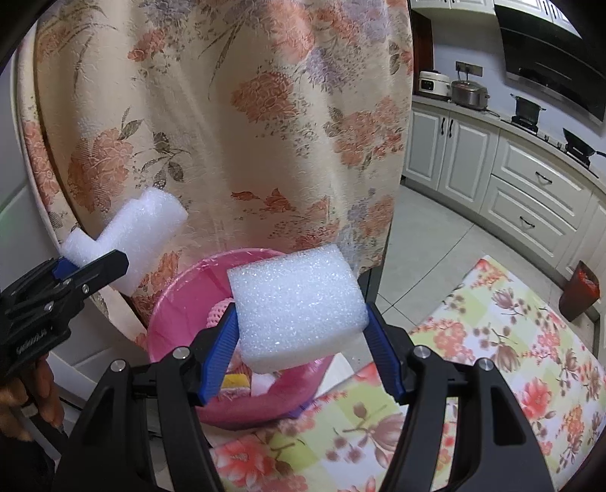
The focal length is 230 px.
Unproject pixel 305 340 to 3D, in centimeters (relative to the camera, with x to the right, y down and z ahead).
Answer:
(0.2, 4.2, 10.2)

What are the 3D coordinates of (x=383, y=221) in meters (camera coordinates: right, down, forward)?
(0.205, -0.068, 0.562)

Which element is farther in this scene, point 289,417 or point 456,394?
point 289,417

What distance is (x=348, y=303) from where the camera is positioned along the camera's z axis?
11.0 centimetres

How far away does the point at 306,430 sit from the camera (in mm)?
208

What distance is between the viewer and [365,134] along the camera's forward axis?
1.249ft

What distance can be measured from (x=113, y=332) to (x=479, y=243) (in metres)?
1.79

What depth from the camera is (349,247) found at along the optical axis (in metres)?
0.51

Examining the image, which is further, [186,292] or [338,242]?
[338,242]

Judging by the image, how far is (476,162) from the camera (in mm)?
1139

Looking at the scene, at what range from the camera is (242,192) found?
1.098 ft

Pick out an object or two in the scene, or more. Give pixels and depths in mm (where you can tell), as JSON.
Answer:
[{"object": "flowered cloth", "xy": [535, 366]}, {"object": "plain white foam block", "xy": [298, 309], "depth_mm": 108}]

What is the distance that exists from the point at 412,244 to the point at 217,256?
1.25 meters

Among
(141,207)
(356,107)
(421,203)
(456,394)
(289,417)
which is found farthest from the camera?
(421,203)

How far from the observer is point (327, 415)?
0.22 metres

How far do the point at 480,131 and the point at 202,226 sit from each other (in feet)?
5.25

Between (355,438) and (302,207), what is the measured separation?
32.3 cm

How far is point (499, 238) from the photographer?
122.4cm
